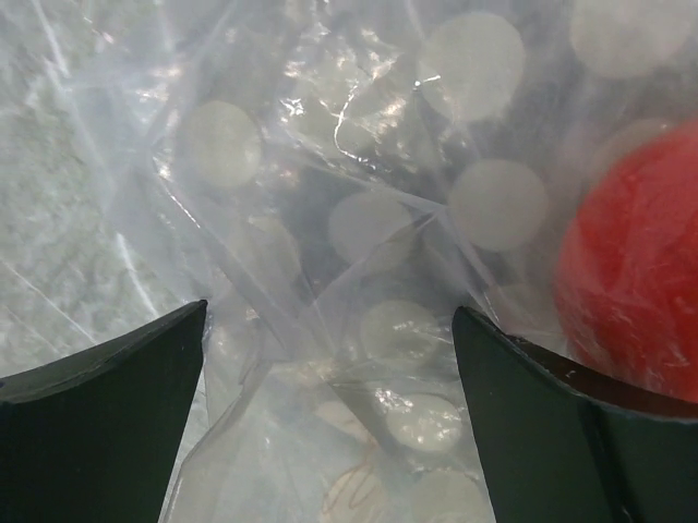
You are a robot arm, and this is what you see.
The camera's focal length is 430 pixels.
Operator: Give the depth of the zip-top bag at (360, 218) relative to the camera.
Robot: The camera is 5.7 inches from the zip-top bag at (360, 218).
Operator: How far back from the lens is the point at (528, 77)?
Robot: The depth is 4.8 inches.
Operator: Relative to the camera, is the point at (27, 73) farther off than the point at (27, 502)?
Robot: Yes.
